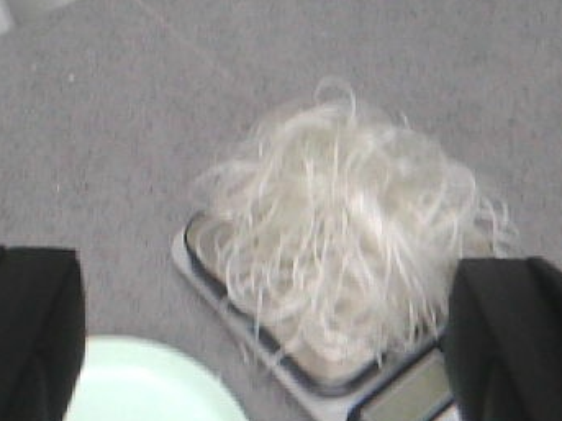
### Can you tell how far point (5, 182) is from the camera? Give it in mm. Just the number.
566

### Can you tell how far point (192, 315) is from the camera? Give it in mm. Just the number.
482

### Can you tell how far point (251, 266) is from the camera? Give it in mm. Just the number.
439

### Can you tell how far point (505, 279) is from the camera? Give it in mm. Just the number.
105

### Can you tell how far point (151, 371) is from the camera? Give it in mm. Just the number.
446

